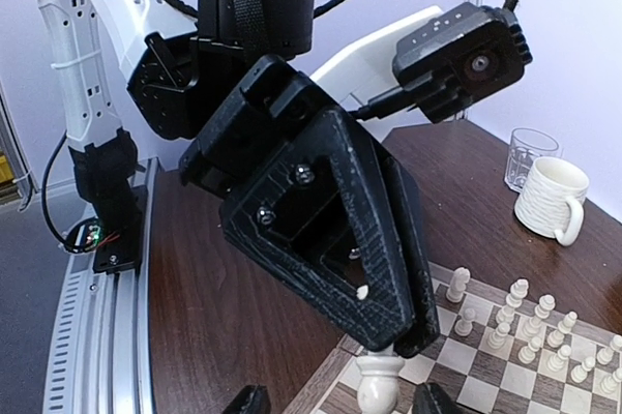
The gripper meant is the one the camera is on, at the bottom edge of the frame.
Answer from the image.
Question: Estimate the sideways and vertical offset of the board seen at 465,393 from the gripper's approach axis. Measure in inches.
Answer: The gripper should go 4.1 inches right and 5.7 inches down.

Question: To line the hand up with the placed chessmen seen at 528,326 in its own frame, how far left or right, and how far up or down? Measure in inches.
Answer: You'd move 7.1 inches right and 4.9 inches down.

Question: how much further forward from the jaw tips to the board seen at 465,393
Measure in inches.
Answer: Close to 4.2 inches.

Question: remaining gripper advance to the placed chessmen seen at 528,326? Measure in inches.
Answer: 6.2 inches or so.

